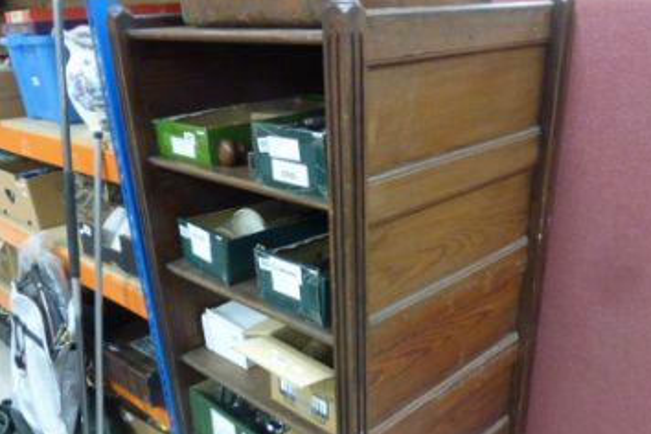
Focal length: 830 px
The z-distance from the camera to the blue plastic crate at 37,76 is 2.8 meters.
